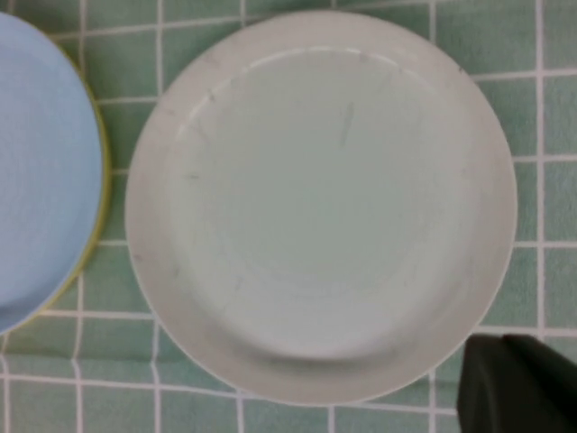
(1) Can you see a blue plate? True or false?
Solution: True.
